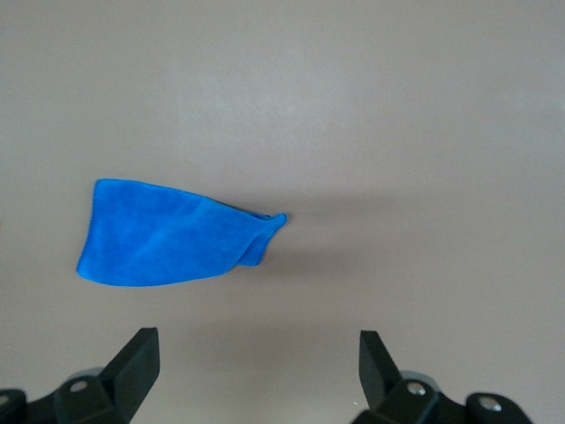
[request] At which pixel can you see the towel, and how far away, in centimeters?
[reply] <172, 236>, 49.3 centimeters
